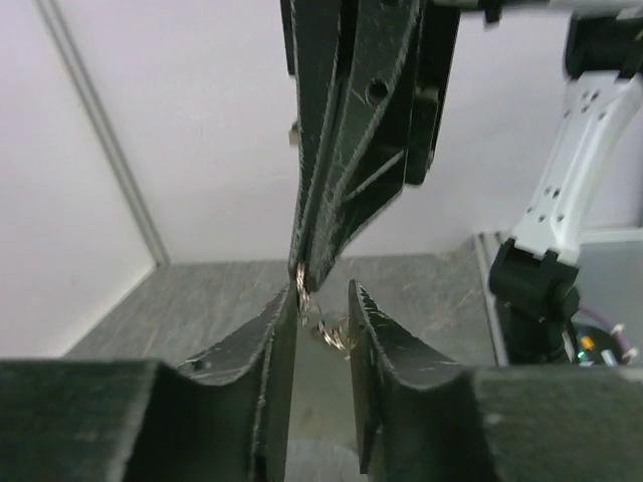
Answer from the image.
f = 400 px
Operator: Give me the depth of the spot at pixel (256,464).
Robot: Its depth is about 70 millimetres.
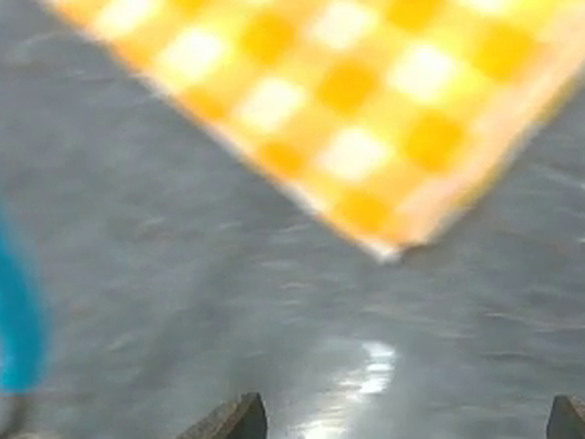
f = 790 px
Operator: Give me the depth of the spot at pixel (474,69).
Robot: Its depth is about 356 millimetres.
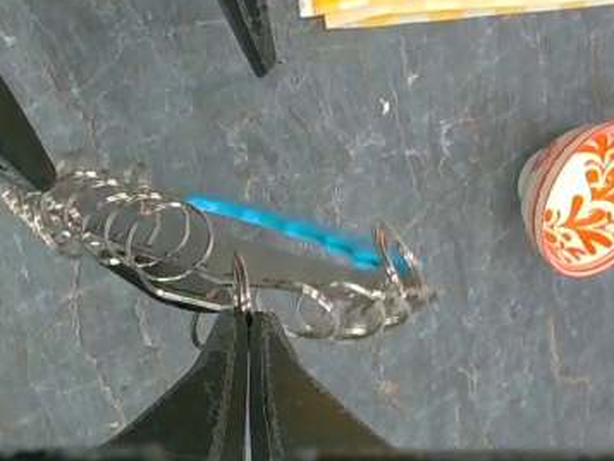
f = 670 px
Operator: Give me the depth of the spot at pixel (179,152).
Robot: Its depth is about 391 millimetres.
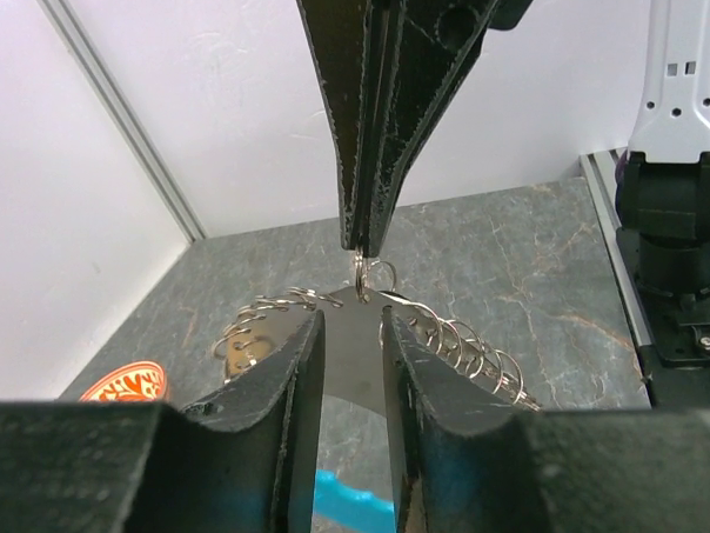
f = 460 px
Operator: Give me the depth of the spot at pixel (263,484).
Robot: Its depth is about 60 millimetres.
